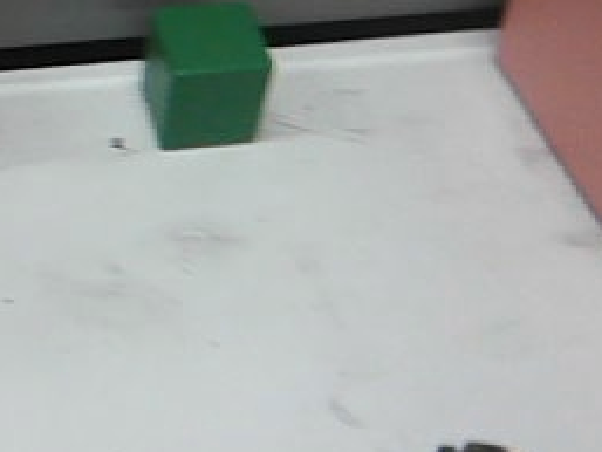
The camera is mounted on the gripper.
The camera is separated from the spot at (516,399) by 481 millimeters.
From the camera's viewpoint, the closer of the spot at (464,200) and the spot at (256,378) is the spot at (256,378).
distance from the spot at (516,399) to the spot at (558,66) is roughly 176 millimeters
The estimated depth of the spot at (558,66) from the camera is 573 millimeters.
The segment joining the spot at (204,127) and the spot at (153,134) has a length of 27 millimeters.
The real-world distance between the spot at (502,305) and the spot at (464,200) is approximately 63 millimeters.
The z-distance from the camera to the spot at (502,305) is 516 millimeters.
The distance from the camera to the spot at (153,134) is 548 millimeters.
